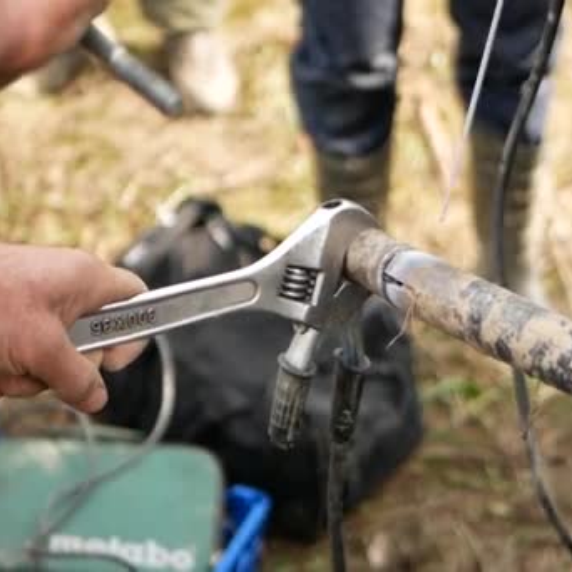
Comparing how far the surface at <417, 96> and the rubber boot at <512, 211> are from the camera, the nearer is the rubber boot at <512, 211>.
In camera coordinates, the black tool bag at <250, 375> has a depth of 275 centimeters.
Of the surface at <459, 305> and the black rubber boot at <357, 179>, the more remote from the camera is the black rubber boot at <357, 179>.
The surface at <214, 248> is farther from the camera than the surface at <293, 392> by 98 centimeters.
